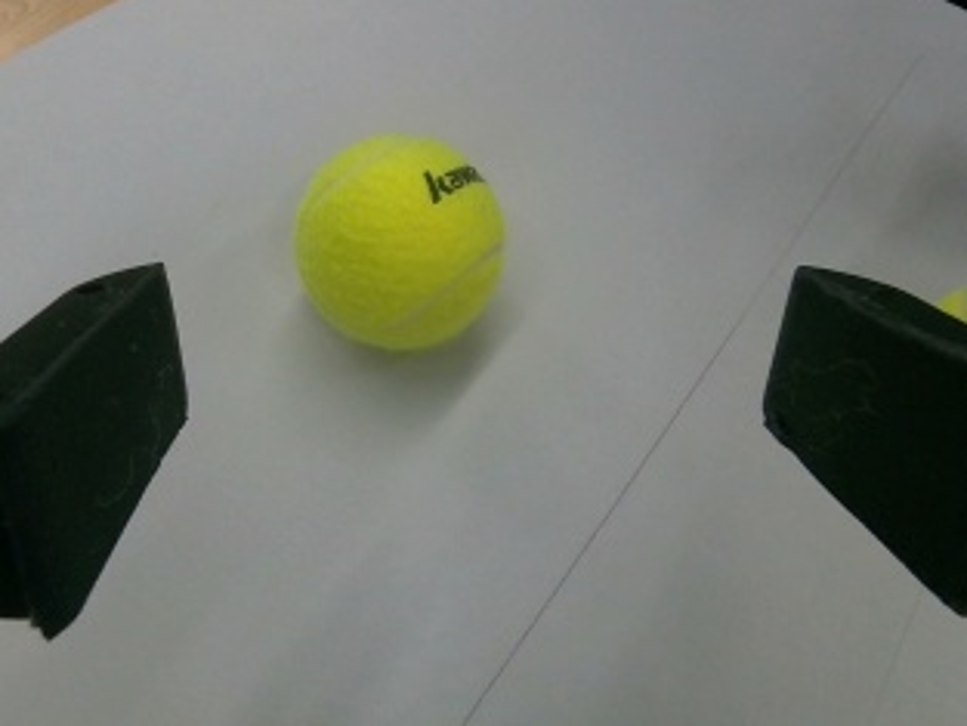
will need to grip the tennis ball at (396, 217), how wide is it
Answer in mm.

Around 61 mm.

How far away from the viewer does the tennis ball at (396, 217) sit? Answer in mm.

Around 182 mm.

